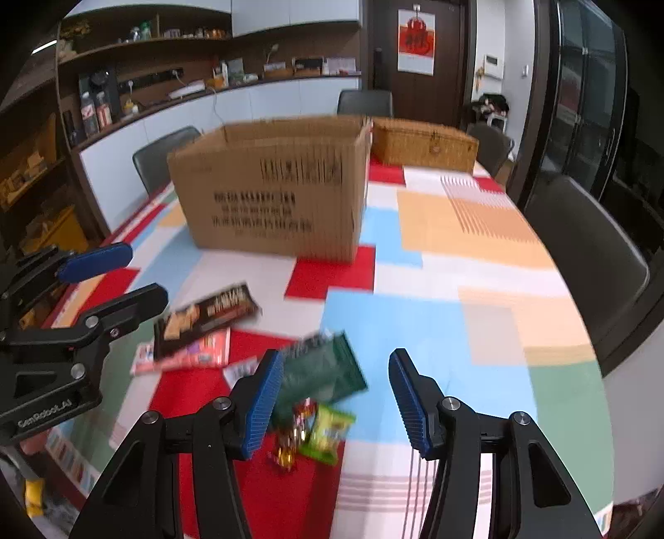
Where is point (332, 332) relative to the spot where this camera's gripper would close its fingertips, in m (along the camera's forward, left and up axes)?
(0.115, 0.004, -0.009)

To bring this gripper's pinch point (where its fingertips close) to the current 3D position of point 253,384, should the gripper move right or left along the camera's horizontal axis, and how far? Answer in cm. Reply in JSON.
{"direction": "left", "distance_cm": 3.4}

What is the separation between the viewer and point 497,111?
1.41m

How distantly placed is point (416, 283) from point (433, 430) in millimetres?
231

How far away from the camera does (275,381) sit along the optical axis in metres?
0.11

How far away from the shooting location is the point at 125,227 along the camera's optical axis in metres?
0.41

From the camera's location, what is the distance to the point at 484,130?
0.68 meters

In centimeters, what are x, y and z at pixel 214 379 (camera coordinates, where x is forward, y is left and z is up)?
(20.7, 11.3, -8.7)

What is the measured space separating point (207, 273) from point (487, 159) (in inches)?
31.92

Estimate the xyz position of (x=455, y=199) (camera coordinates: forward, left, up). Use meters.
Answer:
(0.437, -0.232, 0.167)

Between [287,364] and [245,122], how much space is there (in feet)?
1.16

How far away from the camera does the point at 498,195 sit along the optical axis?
1.536ft

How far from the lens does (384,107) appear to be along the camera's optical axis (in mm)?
1401

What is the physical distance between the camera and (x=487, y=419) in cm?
7.0

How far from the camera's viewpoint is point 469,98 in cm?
156.5

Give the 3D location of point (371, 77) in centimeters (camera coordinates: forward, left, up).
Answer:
(170.1, -31.6, 185.6)

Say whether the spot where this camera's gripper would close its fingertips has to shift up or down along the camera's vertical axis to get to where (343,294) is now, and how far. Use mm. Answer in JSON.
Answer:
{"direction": "up", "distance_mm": 27}

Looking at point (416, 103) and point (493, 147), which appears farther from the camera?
point (416, 103)

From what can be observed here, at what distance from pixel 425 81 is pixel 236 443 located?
2653 millimetres

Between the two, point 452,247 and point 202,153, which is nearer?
point 202,153

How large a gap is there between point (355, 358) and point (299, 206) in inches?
6.31

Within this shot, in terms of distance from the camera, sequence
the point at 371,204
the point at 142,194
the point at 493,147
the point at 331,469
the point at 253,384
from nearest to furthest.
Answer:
the point at 253,384 < the point at 331,469 < the point at 371,204 < the point at 493,147 < the point at 142,194

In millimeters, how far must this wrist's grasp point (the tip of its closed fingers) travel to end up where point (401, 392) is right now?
41

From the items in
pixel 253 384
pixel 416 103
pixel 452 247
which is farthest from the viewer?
pixel 416 103

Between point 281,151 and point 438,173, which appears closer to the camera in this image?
point 281,151

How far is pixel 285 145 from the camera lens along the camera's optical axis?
205 mm

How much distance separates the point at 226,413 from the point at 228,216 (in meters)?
0.26
